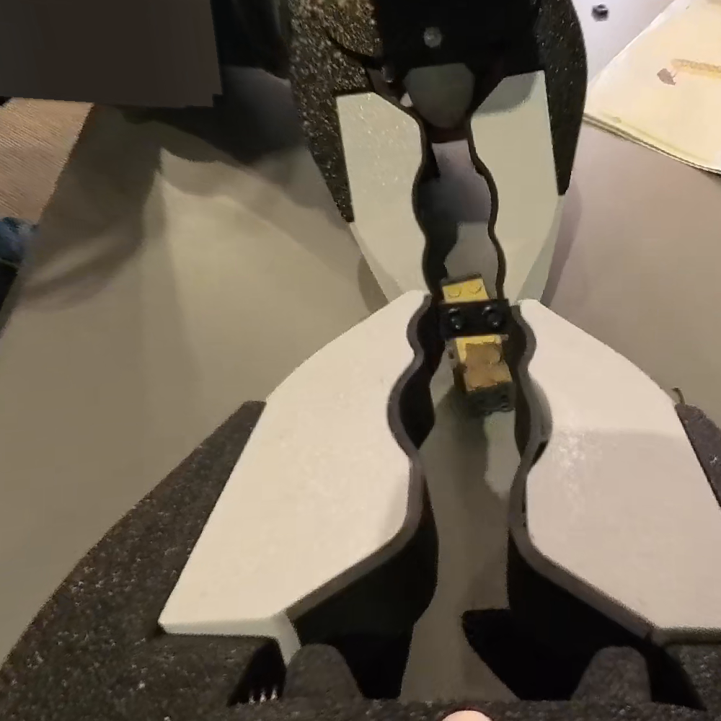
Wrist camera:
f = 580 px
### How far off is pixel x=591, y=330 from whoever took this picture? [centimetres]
around 21.9 cm

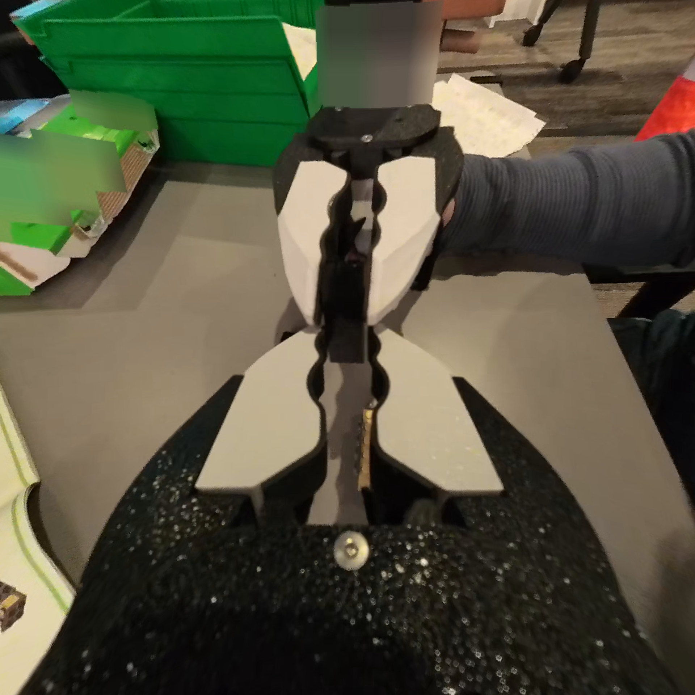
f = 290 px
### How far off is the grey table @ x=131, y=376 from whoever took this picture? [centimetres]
around 22.5 cm

